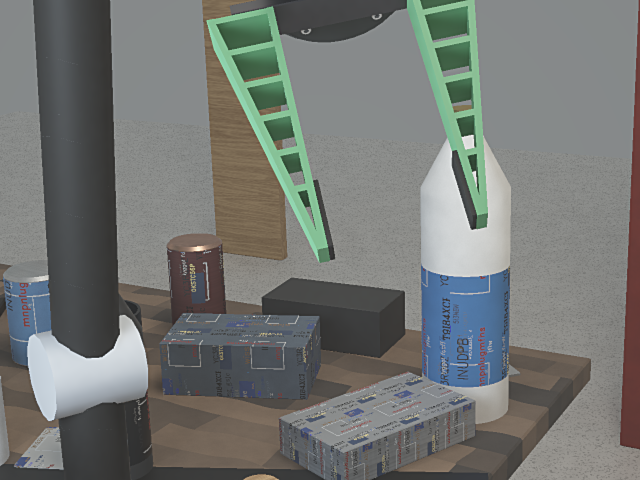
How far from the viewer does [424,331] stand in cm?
117.9

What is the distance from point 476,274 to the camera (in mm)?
1129

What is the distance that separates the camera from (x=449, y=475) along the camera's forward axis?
3.505 feet

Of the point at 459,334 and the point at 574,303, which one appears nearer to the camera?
the point at 459,334

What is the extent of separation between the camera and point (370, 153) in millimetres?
5637

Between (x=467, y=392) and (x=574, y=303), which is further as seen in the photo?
(x=574, y=303)

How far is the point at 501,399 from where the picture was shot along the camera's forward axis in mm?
1181

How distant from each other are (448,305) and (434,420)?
0.376ft

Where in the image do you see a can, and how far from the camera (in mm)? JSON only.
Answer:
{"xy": [196, 275], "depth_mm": 1378}

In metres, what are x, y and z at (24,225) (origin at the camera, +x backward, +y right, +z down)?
(-4.585, -1.153, -0.057)

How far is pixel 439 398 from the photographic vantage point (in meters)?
1.138

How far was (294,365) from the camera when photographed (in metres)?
1.233

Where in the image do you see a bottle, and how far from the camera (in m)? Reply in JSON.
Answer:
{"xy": [466, 285], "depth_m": 1.131}

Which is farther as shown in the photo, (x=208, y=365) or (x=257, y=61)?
(x=208, y=365)

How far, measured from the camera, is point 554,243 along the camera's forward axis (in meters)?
4.120

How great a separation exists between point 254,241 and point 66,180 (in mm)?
3267

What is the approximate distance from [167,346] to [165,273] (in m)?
2.712

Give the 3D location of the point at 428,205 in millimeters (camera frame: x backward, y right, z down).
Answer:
(-1132, 104, -33)

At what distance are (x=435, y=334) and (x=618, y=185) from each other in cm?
389.9
